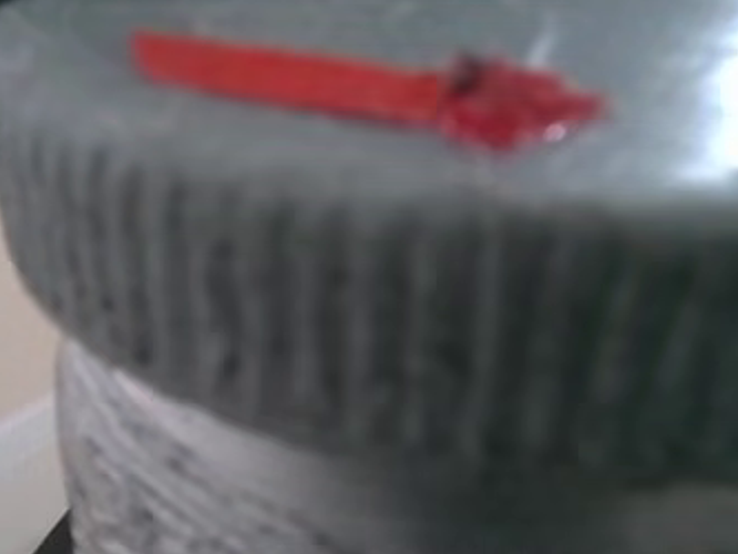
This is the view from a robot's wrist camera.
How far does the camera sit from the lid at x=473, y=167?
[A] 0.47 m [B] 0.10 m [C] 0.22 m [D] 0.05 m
D

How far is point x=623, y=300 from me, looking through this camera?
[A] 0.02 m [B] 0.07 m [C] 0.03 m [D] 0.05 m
D

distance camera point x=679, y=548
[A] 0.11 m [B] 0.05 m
B

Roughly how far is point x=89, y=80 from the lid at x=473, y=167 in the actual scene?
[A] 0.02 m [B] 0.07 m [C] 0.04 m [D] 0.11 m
A

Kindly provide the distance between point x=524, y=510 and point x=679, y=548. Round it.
0.01 m.

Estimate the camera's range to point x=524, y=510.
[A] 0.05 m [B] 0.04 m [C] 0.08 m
A

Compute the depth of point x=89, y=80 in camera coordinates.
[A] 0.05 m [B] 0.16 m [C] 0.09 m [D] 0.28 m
A

